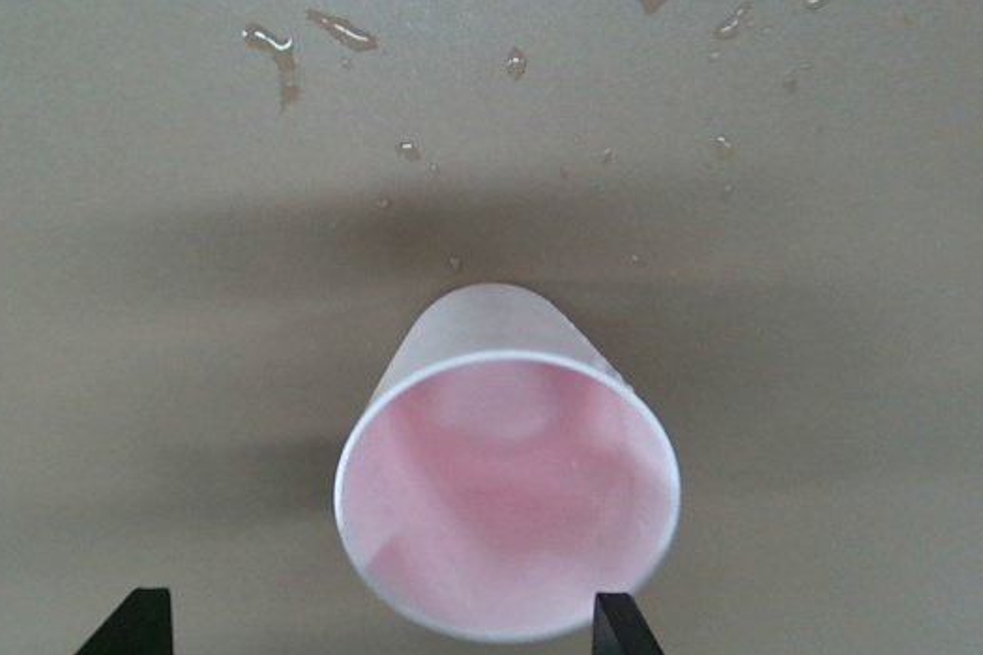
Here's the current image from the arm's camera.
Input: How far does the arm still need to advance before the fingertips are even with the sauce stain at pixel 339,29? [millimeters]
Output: 50
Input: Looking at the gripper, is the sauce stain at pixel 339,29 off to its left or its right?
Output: left
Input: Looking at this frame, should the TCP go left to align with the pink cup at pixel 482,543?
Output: Nope
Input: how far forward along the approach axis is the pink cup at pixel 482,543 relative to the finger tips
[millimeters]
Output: 29
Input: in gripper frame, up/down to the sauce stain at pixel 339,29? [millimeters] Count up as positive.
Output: +144
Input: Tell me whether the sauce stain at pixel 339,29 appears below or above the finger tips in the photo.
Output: Above
